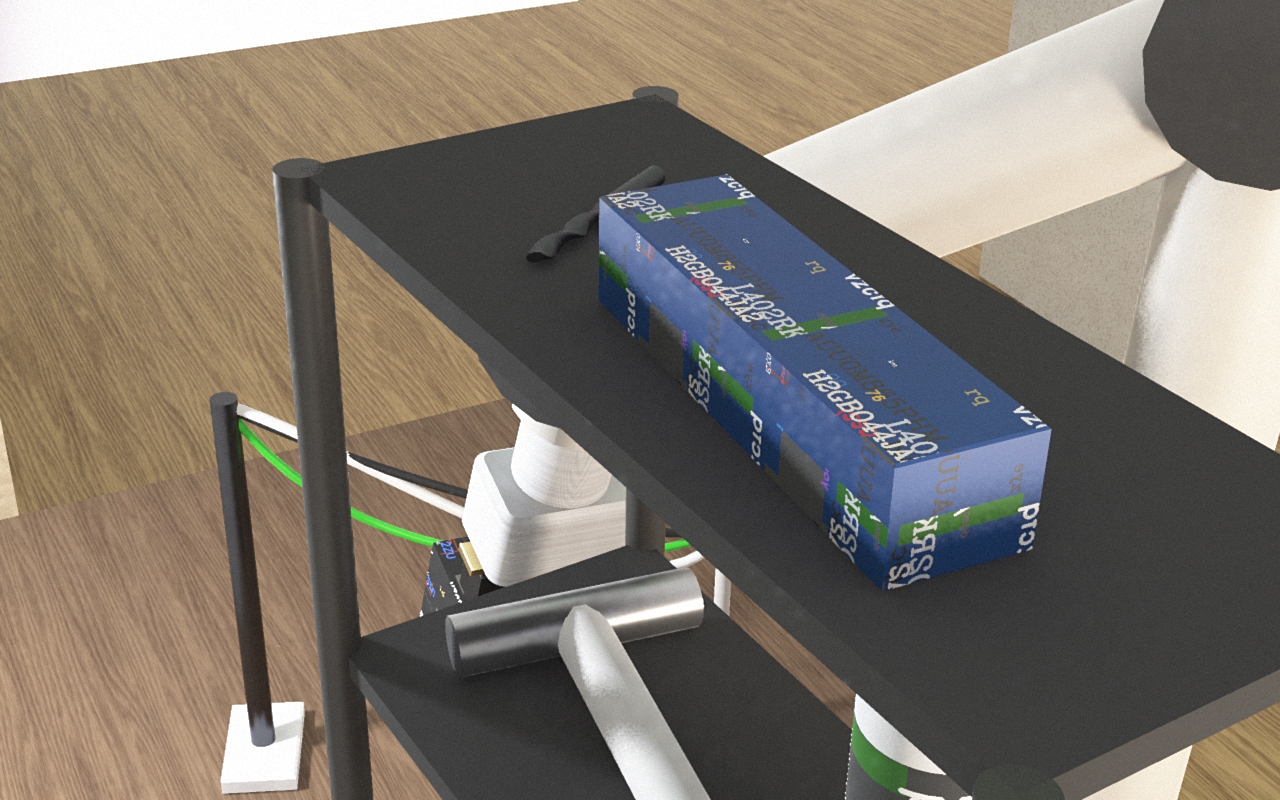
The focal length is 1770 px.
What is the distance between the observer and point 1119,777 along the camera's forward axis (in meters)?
0.40

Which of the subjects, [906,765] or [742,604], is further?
[742,604]

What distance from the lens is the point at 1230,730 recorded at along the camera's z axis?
2.65 m

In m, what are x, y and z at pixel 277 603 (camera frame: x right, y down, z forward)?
(-0.320, 0.180, 1.562)

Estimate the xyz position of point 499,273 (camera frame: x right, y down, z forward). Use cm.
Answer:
(-4.7, -4.2, 58.9)

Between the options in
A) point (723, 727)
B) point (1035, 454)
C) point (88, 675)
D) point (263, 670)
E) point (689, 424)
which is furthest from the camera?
point (88, 675)

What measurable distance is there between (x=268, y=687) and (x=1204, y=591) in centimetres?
102.4

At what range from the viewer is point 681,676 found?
76.2 centimetres

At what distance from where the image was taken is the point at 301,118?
472.8 cm

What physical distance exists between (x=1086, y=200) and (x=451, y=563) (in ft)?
1.67

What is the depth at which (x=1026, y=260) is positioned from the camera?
12.488ft

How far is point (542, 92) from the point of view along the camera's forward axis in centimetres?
492.9

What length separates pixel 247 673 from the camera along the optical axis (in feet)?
4.40

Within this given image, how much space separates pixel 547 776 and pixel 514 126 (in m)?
0.26

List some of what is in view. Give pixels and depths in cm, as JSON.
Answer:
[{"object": "box", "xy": [824, 381], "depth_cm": 45.4}]

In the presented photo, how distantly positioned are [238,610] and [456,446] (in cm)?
50.6

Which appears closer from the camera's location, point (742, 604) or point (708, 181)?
point (708, 181)

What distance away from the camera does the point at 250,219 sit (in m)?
4.17
